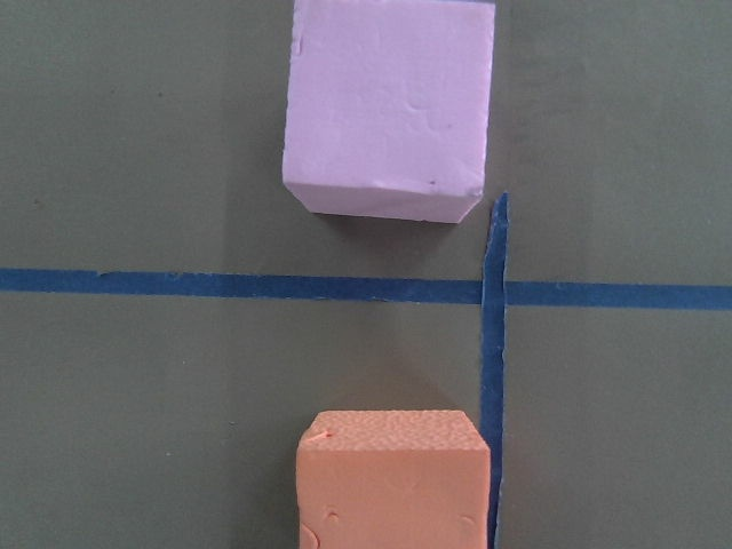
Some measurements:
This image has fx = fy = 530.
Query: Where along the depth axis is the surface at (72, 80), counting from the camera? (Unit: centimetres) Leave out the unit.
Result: 22.9
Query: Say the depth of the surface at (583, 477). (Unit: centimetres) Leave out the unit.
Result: 21.6
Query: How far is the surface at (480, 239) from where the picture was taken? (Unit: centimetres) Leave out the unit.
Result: 22.1
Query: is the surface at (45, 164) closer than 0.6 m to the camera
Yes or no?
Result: Yes
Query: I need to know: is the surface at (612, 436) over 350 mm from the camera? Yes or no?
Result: No
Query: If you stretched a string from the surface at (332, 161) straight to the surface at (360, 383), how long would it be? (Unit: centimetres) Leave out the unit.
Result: 9.9
